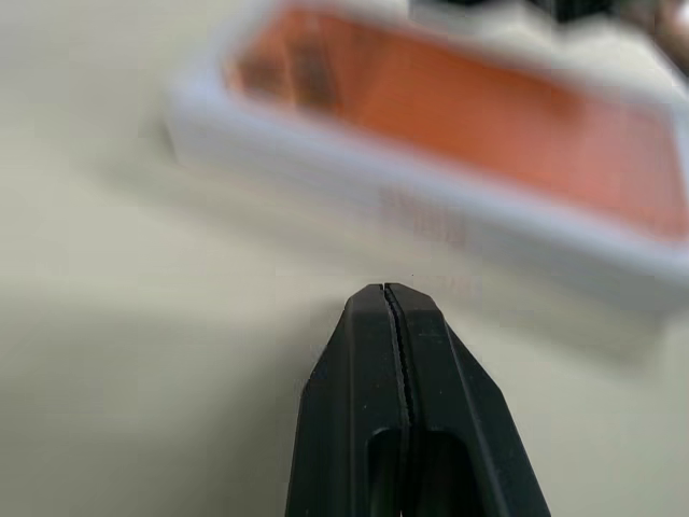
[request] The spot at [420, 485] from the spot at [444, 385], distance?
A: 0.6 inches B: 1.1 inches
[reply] A
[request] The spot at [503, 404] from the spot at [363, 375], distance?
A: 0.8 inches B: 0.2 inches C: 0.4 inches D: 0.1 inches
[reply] A
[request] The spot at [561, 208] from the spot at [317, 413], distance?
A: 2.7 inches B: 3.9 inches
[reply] B
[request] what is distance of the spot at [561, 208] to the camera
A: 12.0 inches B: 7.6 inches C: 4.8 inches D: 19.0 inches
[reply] C
